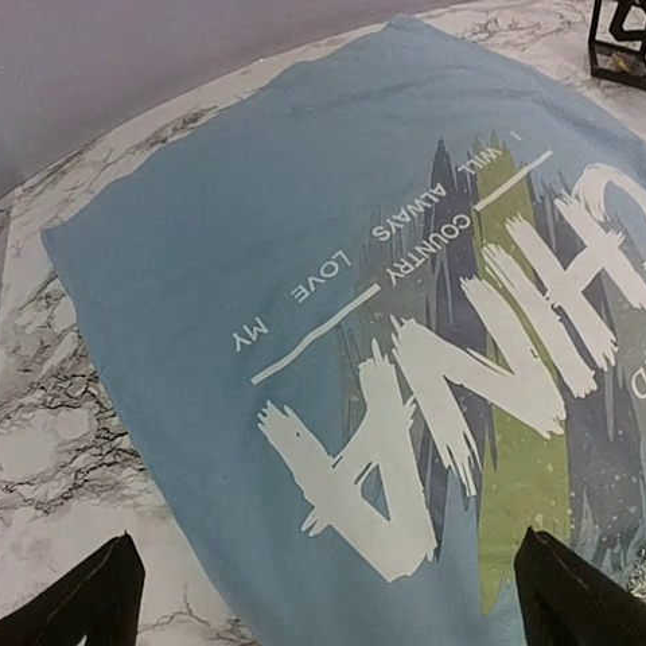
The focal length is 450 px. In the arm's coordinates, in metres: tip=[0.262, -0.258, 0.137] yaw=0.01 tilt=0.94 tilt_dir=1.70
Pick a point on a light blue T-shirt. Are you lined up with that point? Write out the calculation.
Light blue T-shirt: at (411, 315)
Where the gripper would land if lowered vertically: (371, 563)
Error right in the picture ≈ 0.029 m
Error up in the picture ≈ 0.137 m
Picture right, in the arm's axes = (cos(yaw), sin(yaw)) = (cos(0.01), sin(0.01)) = (1.000, 0.010)
Picture up, in the arm's axes = (-sin(yaw), cos(yaw)) = (-0.010, 1.000)
Move = error right × picture right + error up × picture up = 0.029 × (1.000, 0.010) + 0.137 × (-0.010, 1.000) = (0.028, 0.137) m
Goal = tip + move = (0.262, -0.258) + (0.028, 0.137) = (0.290, -0.121) m
Distance to move = √(0.028² + 0.137²) = 0.140 m
Lined up (within 0.02 m)? 0.140 ≥ 0.02, so no
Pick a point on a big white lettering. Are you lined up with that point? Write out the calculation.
Big white lettering: at (395, 544)
Where the gripper would land if lowered vertically: (371, 563)
Error right in the picture ≈ 0.012 m
Error up in the picture ≈ 0.009 m
Picture right, in the arm's axes = (cos(yaw), sin(yaw)) = (cos(0.01), sin(0.01)) = (1.000, 0.010)
Picture up, in the arm's axes = (-sin(yaw), cos(yaw)) = (-0.010, 1.000)
Move = error right × picture right + error up × picture up = 0.012 × (1.000, 0.010) + 0.009 × (-0.010, 1.000) = (0.012, 0.009) m
Goal = tip + move = (0.262, -0.258) + (0.012, 0.009) = (0.274, -0.249) m
Distance to move = √(0.012² + 0.009²) = 0.015 m
Lined up (within 0.02 m)? 0.015 < 0.02, so yes
